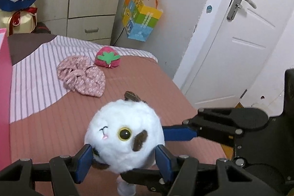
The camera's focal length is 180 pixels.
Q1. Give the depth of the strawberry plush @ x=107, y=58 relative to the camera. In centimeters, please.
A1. That's 43 cm.

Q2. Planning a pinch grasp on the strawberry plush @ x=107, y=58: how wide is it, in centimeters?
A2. roughly 6 cm

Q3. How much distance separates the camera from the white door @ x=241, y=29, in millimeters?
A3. 719 mm.

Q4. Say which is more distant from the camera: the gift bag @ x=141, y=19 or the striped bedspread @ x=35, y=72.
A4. the gift bag

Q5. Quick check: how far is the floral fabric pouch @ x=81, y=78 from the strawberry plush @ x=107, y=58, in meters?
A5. Just about 0.10 m.

